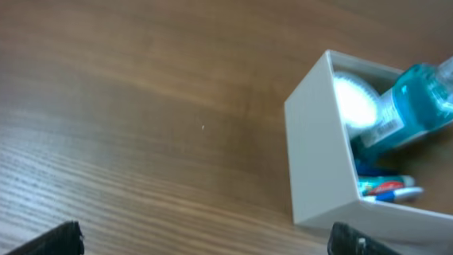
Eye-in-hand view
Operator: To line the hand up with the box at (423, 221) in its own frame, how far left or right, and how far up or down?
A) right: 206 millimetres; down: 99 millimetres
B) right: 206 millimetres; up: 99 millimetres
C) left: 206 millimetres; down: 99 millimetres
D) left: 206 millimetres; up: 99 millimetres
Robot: A
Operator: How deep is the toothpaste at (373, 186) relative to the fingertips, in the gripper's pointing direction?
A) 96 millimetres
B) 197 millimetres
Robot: B
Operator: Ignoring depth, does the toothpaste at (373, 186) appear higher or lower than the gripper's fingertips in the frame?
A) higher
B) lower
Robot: A
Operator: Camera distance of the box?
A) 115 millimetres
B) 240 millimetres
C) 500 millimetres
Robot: B
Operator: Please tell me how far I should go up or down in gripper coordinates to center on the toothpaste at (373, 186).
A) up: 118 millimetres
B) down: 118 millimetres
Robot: B
